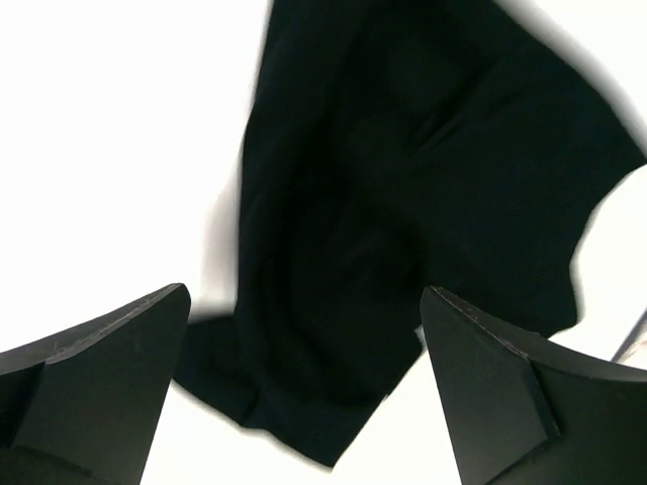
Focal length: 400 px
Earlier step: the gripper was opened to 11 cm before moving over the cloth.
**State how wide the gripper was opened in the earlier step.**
The gripper was opened to 11 cm.

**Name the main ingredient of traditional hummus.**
Chickpeas

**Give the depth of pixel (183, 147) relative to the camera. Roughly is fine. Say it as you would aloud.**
twenty-three centimetres

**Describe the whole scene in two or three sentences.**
A dark, rumpled piece of fabric that looks like a garment lies on a bright white surface. Two dark gripper fingers reach in from the lower left and lower right corners. A small part of some greyish object shows at the right edge.

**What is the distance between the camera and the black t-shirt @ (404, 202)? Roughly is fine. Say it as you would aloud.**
twenty-five centimetres

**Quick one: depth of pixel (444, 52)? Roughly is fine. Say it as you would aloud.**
twenty-five centimetres

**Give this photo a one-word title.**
Fabric

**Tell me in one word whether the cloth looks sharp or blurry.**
Blurry

